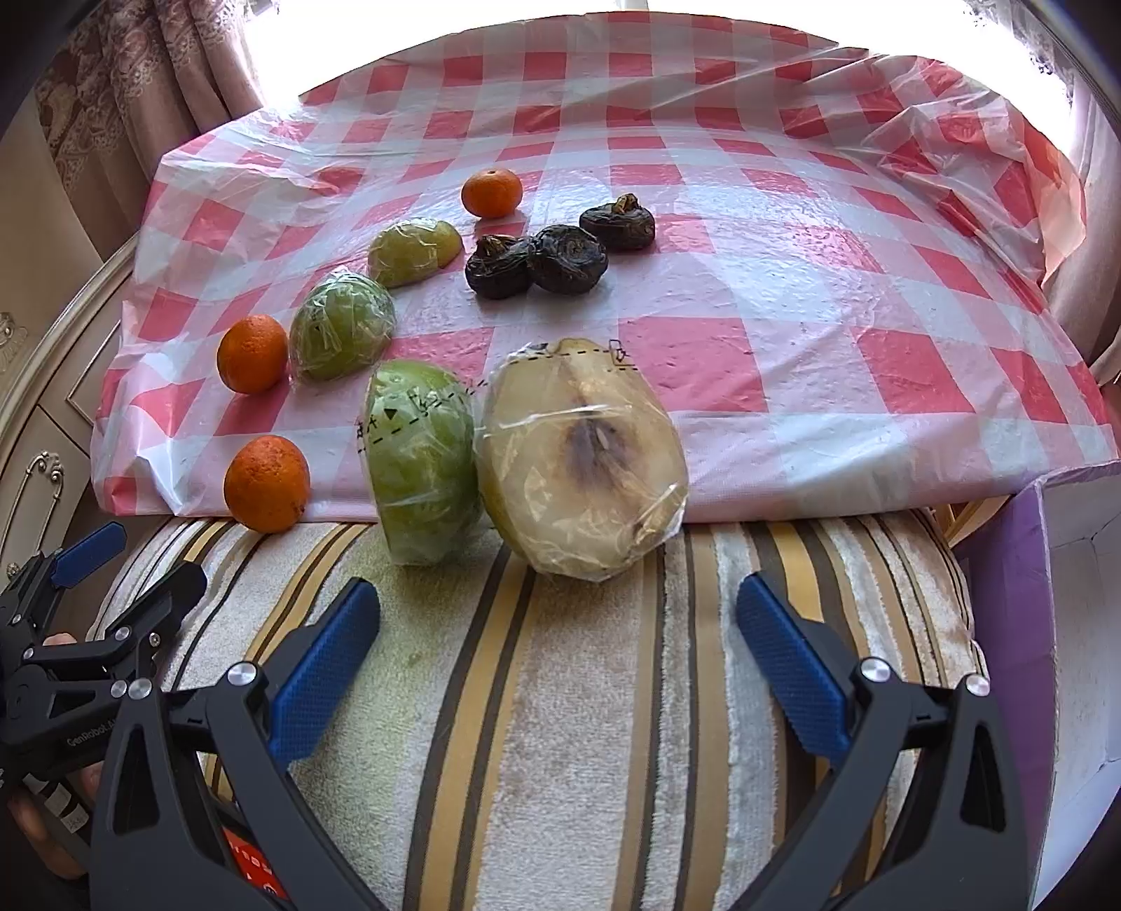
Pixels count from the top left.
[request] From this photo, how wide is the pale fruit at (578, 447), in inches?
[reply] Around 2.0 inches.
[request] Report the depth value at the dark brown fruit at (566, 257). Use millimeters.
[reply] Around 182 millimeters.
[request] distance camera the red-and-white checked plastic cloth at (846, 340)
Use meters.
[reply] Around 0.161 meters.
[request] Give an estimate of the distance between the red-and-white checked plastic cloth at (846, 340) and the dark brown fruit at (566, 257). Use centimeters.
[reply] Around 13.6 centimeters.
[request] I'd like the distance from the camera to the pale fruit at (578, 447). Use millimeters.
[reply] Around 100 millimeters.
